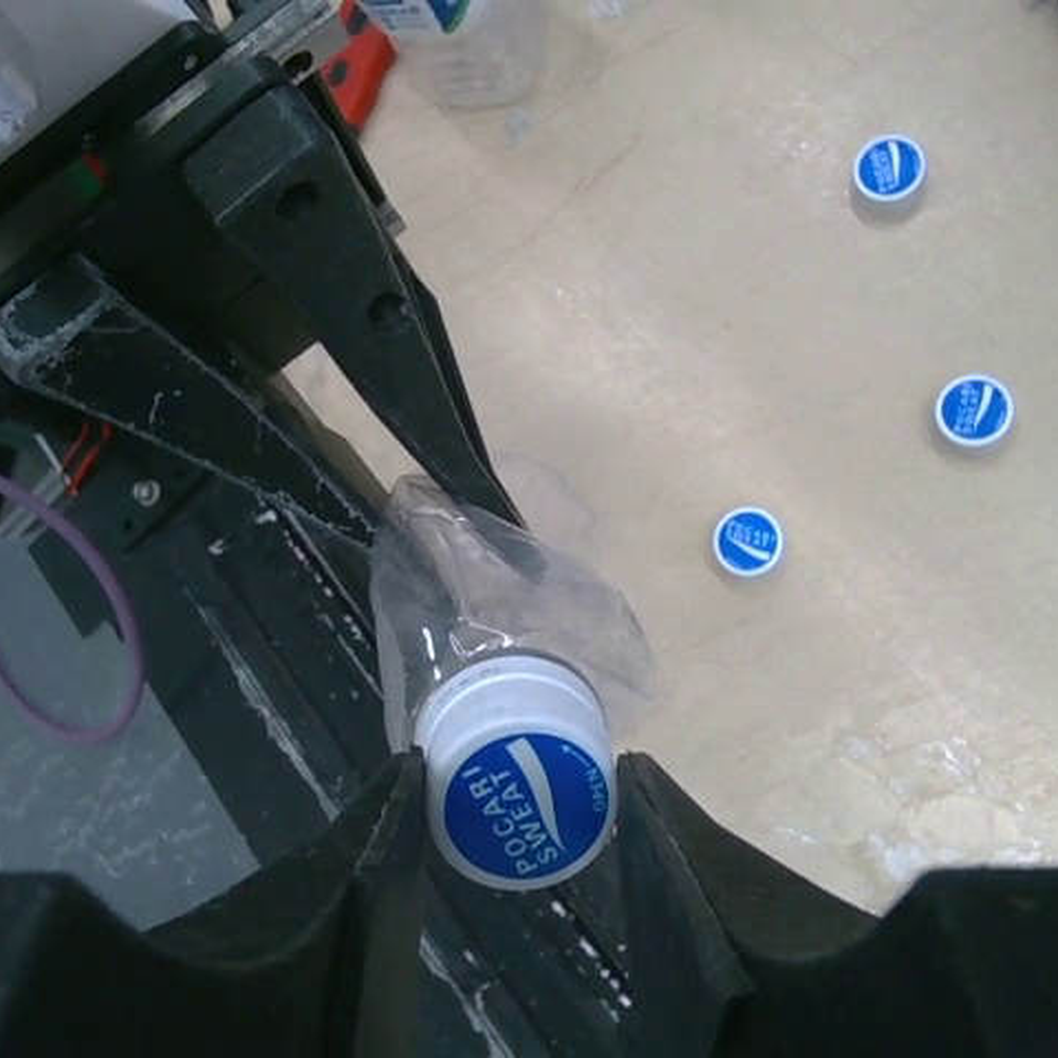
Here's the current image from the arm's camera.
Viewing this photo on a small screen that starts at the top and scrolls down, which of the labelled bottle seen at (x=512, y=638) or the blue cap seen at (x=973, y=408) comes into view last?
the labelled bottle
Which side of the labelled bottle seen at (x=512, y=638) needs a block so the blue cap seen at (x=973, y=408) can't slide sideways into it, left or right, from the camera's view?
right
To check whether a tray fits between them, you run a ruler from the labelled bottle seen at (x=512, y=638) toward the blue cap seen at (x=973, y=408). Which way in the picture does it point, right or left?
right
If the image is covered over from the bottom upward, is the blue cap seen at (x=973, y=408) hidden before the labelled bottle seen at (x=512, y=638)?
no
